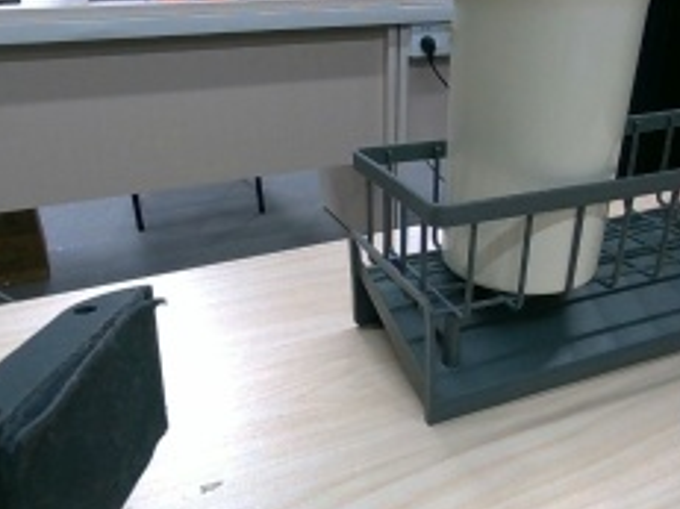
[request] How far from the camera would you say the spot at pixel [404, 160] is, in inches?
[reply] Roughly 13.0 inches from the viewpoint.
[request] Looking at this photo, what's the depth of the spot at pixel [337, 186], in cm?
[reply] 215.5 centimetres.
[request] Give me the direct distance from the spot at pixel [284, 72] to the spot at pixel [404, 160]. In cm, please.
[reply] ~127.9 centimetres
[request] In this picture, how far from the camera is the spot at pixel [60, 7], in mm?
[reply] Approximately 1333 millimetres.
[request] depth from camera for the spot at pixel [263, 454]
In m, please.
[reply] That's 0.274 metres.
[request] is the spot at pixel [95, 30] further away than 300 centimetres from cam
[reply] No.
